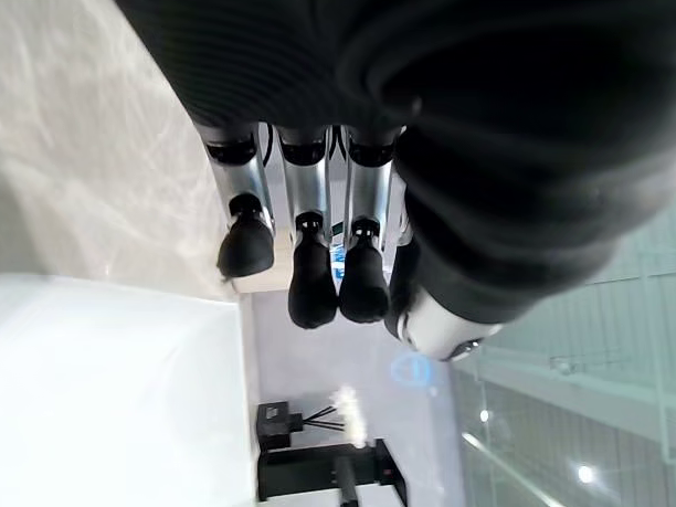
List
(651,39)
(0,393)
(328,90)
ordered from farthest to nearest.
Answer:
(0,393)
(328,90)
(651,39)

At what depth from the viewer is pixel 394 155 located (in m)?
0.072

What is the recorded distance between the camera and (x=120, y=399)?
0.163m

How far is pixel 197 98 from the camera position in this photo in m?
0.079

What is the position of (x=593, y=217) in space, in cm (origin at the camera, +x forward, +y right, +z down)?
(5.4, 4.0, -0.6)

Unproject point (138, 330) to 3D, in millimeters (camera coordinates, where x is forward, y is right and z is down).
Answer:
(184, -106, 41)

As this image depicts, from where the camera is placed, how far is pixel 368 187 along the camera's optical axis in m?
0.138

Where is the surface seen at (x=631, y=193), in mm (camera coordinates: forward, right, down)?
(51, 44, -9)

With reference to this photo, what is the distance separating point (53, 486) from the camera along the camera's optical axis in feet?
0.382

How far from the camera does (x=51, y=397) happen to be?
12.0 cm

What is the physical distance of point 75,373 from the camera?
0.133 metres

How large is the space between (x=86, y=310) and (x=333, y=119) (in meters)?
0.133

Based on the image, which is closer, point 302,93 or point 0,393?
point 302,93

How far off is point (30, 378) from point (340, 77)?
131 mm

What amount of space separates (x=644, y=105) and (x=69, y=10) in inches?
7.65

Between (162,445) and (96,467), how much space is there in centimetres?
6.7

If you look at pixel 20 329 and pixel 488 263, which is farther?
pixel 20 329

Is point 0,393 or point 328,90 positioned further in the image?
point 0,393

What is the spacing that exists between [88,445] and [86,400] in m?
0.018

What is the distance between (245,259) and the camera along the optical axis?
0.129 metres

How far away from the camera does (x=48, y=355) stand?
12.0 cm

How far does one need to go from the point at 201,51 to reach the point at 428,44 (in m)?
0.041

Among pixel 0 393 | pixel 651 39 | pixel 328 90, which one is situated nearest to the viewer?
pixel 651 39
